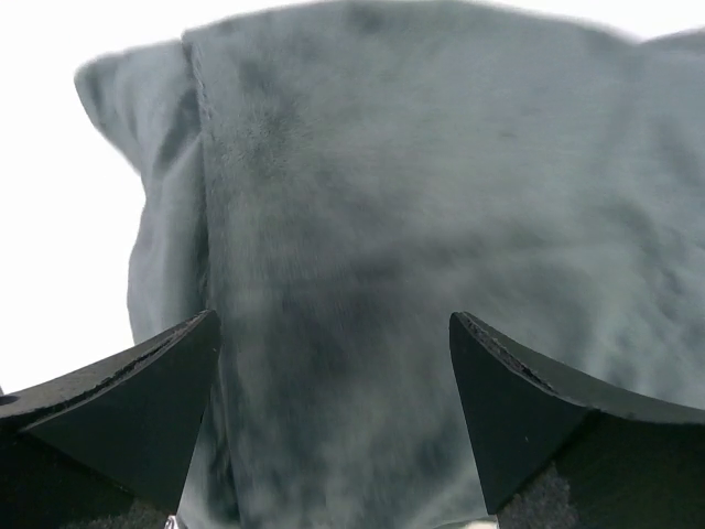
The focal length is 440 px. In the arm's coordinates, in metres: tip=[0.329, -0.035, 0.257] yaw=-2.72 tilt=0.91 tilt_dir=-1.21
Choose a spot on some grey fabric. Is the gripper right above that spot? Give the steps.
Grey fabric: at (364, 220)
Where the gripper would land: (333, 310)
Offset right in the picture ≈ 0.016 m
Offset up in the picture ≈ 0.042 m
Picture right, in the arm's axes = (cos(yaw), sin(yaw)) = (cos(-2.72), sin(-2.72)) = (-0.912, -0.409)
Picture up, in the arm's axes = (-sin(yaw), cos(yaw)) = (0.409, -0.912)
Move = offset right × picture right + offset up × picture up = 0.016 × (-0.912, -0.409) + 0.042 × (0.409, -0.912) = (0.003, -0.045) m
New position = tip + move = (0.329, -0.035) + (0.003, -0.045) = (0.332, -0.080) m
Distance to move = √(0.003² + (-0.045)²) = 0.045 m
Lined up (within 0.02 m)? 0.045 ≥ 0.02, so no
